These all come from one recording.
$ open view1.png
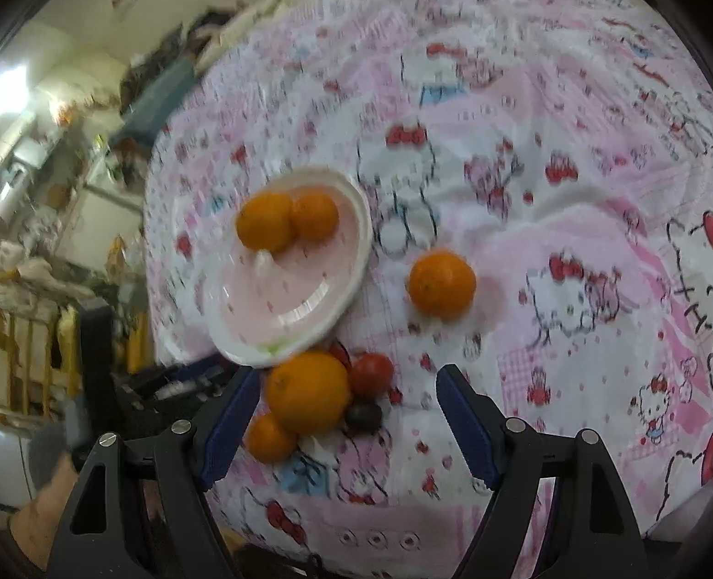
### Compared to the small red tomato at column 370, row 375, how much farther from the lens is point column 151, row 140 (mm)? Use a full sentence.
The depth gap between the small red tomato at column 370, row 375 and the farther point column 151, row 140 is 244 millimeters.

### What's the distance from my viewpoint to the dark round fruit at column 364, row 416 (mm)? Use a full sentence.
The dark round fruit at column 364, row 416 is at a depth of 173 millimeters.

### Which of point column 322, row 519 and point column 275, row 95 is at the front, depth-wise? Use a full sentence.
When point column 322, row 519 and point column 275, row 95 are compared by distance to the camera, the closer is point column 322, row 519.

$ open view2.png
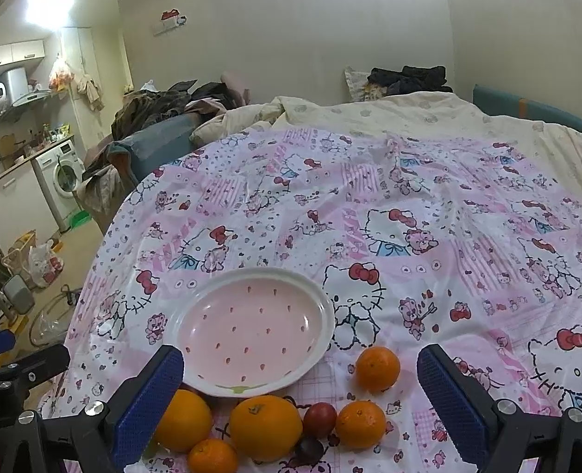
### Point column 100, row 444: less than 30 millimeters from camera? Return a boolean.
false

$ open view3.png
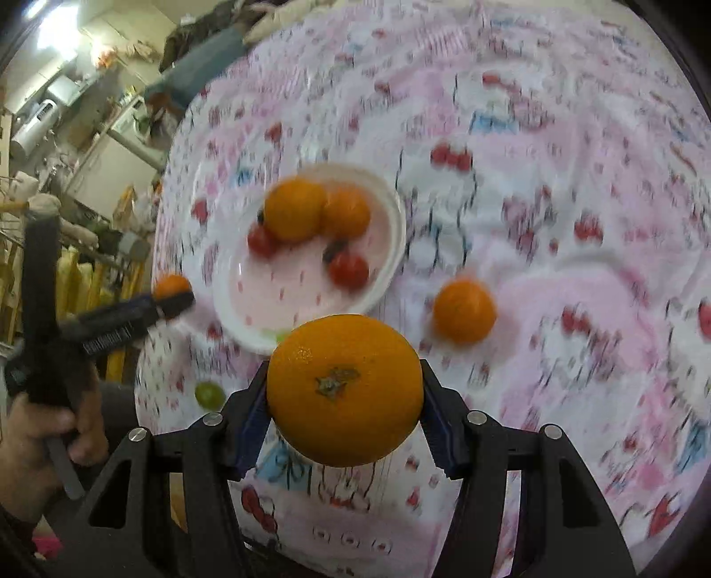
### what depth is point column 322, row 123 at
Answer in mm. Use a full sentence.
From where the picture was taken, point column 322, row 123 is about 303 millimeters away.

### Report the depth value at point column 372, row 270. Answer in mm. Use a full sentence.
Point column 372, row 270 has a depth from the camera of 221 millimeters.

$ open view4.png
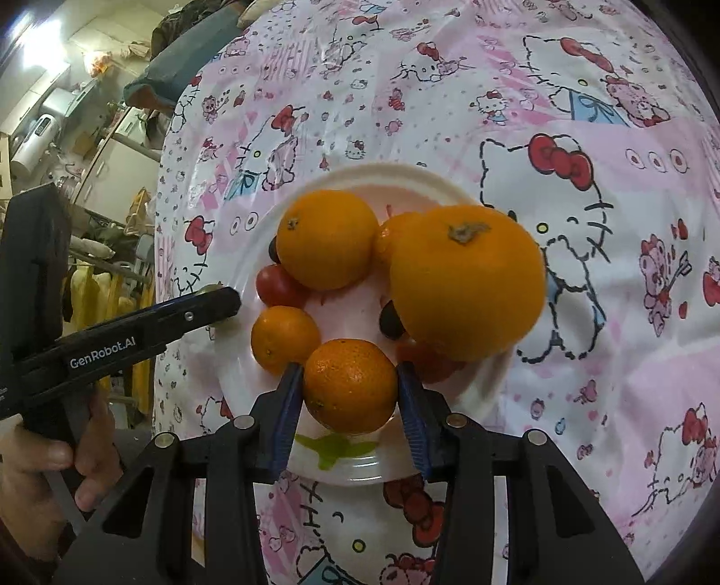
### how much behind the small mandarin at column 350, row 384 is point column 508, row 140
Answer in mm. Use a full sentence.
Relative to the small mandarin at column 350, row 384, point column 508, row 140 is further back by 35 millimeters.

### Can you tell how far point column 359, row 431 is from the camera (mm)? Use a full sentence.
The camera sees point column 359, row 431 at a depth of 101 millimeters.

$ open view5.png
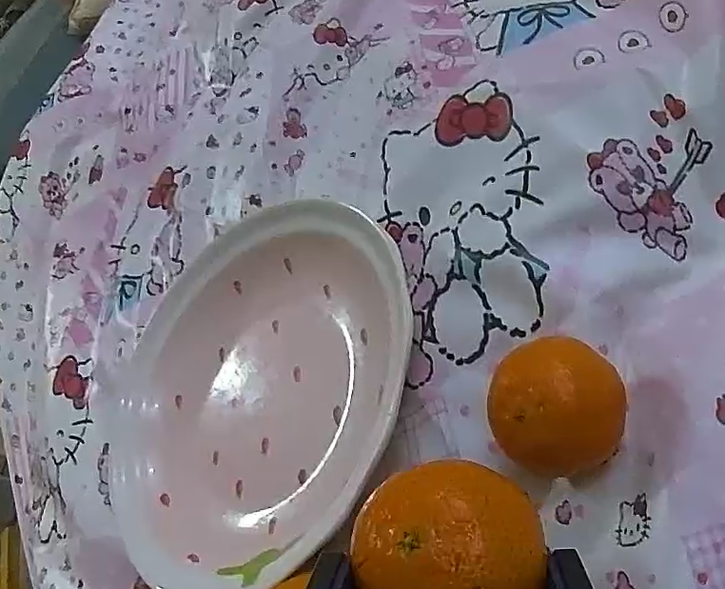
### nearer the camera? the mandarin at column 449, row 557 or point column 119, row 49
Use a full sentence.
Between the mandarin at column 449, row 557 and point column 119, row 49, the one closer to the camera is the mandarin at column 449, row 557.

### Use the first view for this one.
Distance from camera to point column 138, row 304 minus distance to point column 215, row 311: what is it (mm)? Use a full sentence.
The depth gap between point column 215, row 311 and the farther point column 138, row 304 is 1250 millimeters.

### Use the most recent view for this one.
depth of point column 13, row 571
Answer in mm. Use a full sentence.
By my estimate, point column 13, row 571 is 1224 millimeters from the camera.

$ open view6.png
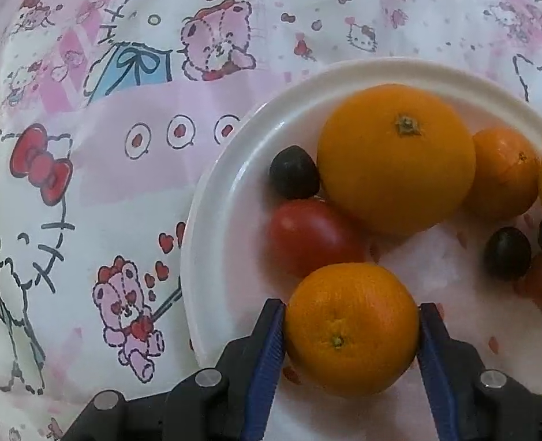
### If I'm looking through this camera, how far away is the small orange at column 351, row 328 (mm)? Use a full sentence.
The small orange at column 351, row 328 is at a depth of 95 millimeters.

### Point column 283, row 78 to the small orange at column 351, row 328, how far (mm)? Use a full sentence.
Measured in 3D, the distance from point column 283, row 78 to the small orange at column 351, row 328 is 130 millimeters.

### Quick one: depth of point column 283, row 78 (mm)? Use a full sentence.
Point column 283, row 78 lies at roughly 172 millimeters from the camera.

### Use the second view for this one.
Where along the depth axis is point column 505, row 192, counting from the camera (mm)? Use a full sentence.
The estimated depth of point column 505, row 192 from the camera is 492 millimeters.

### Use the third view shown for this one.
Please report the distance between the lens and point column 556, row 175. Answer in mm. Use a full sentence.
Along the camera's viewing axis, point column 556, row 175 is 163 millimeters out.

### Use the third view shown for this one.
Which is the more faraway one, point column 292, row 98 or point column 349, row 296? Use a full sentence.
Of point column 292, row 98 and point column 349, row 296, the more remote from the camera is point column 292, row 98.

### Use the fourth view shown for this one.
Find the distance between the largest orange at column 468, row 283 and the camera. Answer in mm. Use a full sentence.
In camera coordinates, the largest orange at column 468, row 283 has a depth of 78 millimeters.

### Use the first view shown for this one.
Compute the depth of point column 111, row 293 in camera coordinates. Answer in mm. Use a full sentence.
The distance from the camera to point column 111, row 293 is 1599 millimeters.

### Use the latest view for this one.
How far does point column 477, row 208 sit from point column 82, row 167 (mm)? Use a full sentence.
Point column 477, row 208 lies at a distance from point column 82, row 167 of about 188 millimeters.

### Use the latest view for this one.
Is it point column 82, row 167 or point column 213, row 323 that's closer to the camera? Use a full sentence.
Of point column 82, row 167 and point column 213, row 323, the camera is closer to point column 213, row 323.

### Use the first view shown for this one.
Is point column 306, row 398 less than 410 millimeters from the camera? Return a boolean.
true

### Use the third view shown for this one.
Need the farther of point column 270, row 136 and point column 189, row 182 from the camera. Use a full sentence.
Comparing point column 270, row 136 with point column 189, row 182, the object at greater depth is point column 189, row 182.

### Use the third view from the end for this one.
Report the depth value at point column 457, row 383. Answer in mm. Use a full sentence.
The camera depth at point column 457, row 383 is 121 millimeters.

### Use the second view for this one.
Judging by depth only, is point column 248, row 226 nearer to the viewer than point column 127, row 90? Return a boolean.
true

